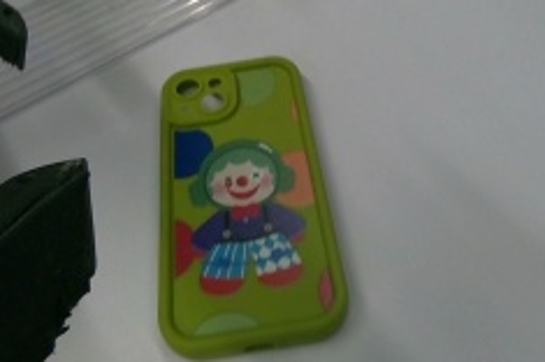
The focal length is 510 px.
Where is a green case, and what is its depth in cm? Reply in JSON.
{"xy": [251, 279], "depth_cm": 20.4}
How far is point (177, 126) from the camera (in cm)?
25.6
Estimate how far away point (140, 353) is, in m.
0.201
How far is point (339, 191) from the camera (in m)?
0.240
